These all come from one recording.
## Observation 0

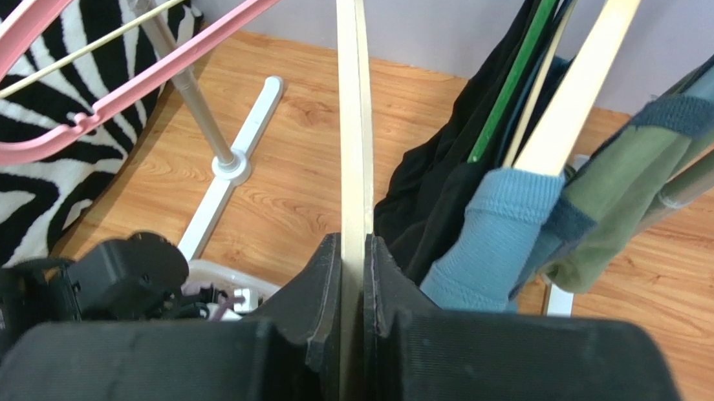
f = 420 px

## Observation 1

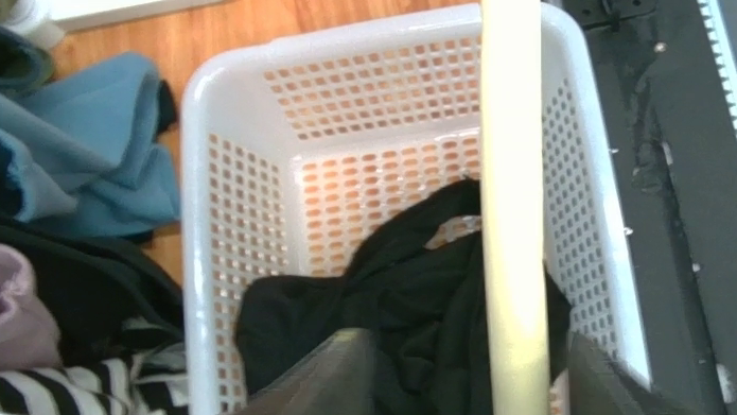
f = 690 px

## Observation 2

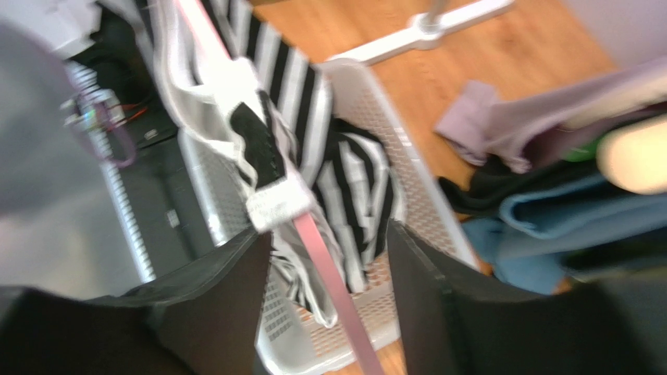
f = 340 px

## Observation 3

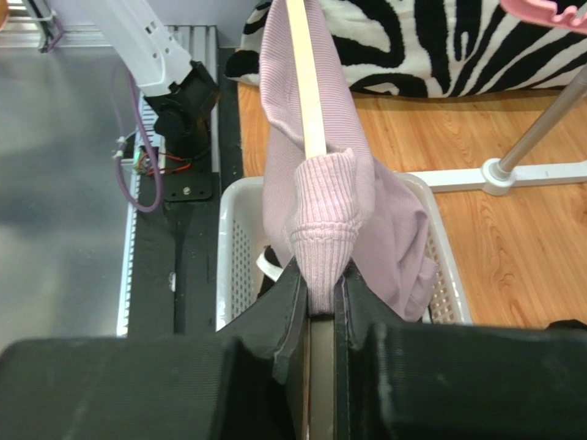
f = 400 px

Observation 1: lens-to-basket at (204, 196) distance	46.3 cm
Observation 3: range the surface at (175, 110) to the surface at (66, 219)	22.6 cm
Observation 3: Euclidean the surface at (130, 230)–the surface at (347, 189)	50.7 cm
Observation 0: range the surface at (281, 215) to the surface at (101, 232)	28.7 cm
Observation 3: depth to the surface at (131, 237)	55.9 cm
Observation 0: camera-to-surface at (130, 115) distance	65.6 cm
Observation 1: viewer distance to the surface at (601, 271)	40.6 cm
